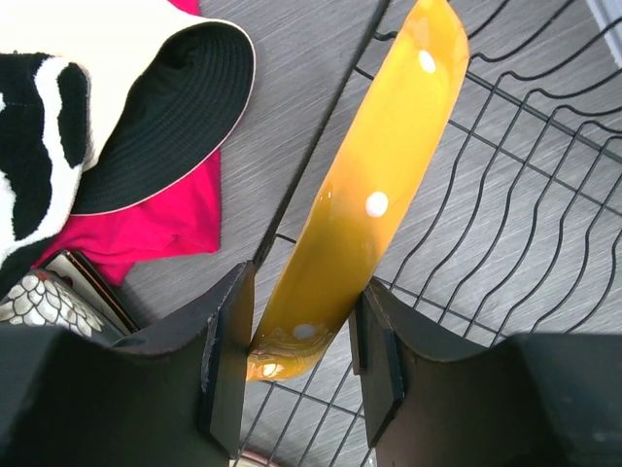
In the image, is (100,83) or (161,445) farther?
(100,83)

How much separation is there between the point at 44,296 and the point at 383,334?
0.349 meters

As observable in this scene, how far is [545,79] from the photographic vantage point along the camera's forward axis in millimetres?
336

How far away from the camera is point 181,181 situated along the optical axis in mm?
336

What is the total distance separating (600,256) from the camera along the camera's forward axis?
33.7 cm

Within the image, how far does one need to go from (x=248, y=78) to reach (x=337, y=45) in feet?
0.301

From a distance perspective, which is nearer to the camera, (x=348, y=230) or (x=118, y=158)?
(x=348, y=230)

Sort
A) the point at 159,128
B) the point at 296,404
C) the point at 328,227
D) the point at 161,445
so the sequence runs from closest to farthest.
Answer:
the point at 161,445 → the point at 328,227 → the point at 159,128 → the point at 296,404

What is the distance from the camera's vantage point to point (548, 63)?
0.335 meters

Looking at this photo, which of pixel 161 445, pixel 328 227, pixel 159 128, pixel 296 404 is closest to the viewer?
pixel 161 445

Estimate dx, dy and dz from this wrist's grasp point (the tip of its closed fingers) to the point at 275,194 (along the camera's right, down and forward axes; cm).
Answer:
(-3.2, -5.5, 21.0)

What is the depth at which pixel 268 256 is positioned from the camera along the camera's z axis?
36.2 centimetres

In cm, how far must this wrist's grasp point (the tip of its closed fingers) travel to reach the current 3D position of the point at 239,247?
22.5

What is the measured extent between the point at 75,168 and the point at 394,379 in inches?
12.99

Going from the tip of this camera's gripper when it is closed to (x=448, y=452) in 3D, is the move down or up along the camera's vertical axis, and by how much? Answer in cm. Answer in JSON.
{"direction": "down", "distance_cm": 1.7}

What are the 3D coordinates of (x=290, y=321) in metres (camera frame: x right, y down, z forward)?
(-0.007, 0.028, 0.123)

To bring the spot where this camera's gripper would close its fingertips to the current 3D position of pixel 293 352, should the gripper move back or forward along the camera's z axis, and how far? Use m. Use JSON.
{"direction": "back", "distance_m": 0.019}

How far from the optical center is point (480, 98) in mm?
342

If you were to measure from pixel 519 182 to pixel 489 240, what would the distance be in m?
0.059

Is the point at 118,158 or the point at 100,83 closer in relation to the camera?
the point at 100,83

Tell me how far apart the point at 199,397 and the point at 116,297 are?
315 millimetres

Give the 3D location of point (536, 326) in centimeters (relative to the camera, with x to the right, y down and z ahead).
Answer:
(20.5, 8.5, 34.4)

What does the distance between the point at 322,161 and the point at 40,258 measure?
0.907 feet

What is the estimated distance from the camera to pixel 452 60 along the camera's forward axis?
0.361ft

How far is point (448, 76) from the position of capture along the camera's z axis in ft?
0.361

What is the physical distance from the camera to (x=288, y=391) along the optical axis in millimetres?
366

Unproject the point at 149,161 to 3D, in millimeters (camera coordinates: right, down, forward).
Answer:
(-143, -63, 333)
